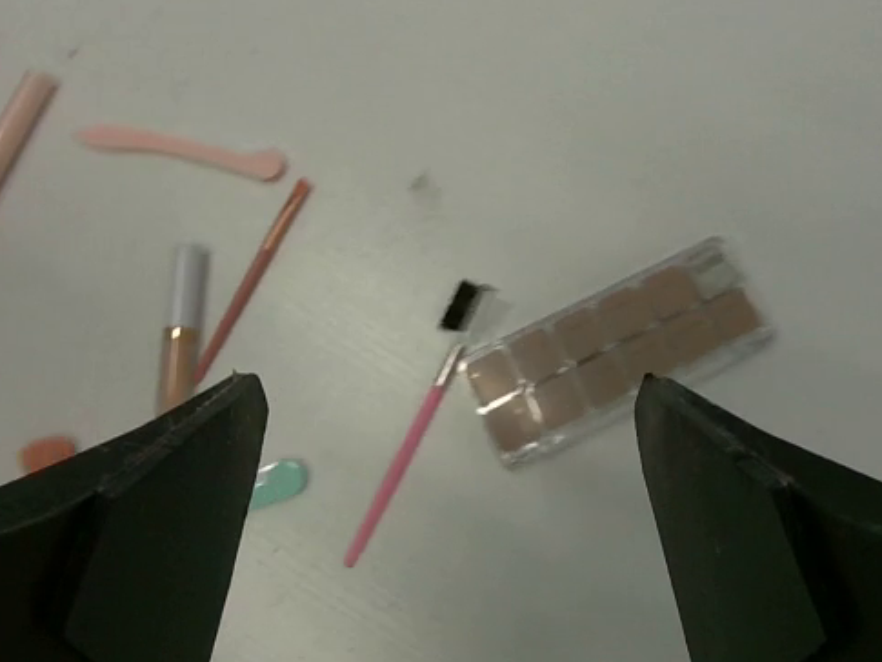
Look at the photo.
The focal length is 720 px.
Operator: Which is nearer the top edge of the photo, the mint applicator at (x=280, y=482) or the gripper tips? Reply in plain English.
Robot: The gripper tips are closer to the top edge than the mint applicator at (x=280, y=482).
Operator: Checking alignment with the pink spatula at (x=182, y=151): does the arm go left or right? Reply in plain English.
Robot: Measured against the claw, the pink spatula at (x=182, y=151) lies left.
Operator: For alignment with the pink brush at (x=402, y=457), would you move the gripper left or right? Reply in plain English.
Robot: In the photo, the pink brush at (x=402, y=457) is found to the left of the gripper.
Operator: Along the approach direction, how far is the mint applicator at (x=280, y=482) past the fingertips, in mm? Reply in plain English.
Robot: Projected onto the approach axis, the distance from the fingertips to the mint applicator at (x=280, y=482) comes to 55mm.
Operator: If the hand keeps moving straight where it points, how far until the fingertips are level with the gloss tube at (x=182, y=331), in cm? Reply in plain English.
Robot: Counting only the direction the gripper points, the gloss tube at (x=182, y=331) is ahead of the jaw tips by 11.0cm.
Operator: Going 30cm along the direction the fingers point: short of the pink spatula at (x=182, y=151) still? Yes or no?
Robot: No.
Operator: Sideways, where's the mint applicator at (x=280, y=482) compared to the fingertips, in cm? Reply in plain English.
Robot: The left/right displacement of the mint applicator at (x=280, y=482) relative to the tool tip is 7.1cm left.
